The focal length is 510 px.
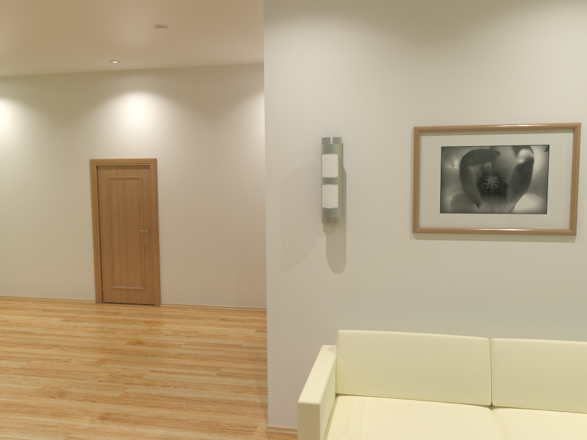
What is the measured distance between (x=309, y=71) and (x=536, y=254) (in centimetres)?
191

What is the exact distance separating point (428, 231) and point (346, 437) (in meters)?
1.41

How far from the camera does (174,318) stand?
6706 millimetres

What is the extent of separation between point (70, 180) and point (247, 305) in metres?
3.19

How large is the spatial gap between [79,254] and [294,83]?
5.34 meters

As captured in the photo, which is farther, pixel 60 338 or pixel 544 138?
pixel 60 338

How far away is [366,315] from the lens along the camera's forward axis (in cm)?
350

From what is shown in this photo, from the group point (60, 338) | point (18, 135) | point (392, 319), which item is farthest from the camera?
point (18, 135)

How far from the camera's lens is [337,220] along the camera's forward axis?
3448mm

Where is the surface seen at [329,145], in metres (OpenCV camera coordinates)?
(0.24, -0.49, 3.31)

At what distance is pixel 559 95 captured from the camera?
10.3ft

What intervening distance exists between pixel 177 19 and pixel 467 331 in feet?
12.3

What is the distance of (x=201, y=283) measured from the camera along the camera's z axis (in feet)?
23.5

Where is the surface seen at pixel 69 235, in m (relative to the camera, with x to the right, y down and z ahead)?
(-3.31, 0.22, 7.51)

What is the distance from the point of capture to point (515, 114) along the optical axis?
3.20 metres

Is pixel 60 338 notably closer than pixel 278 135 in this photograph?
No

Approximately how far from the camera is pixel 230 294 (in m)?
7.09

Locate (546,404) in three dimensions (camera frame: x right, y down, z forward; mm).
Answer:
(1445, 1058, 2909)

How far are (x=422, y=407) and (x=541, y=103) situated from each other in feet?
6.54

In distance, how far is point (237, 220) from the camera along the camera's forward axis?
22.9ft

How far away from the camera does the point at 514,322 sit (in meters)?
3.31

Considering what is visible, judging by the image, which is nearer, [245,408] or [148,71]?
[245,408]

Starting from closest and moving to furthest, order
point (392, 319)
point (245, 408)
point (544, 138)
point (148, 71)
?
point (544, 138), point (392, 319), point (245, 408), point (148, 71)
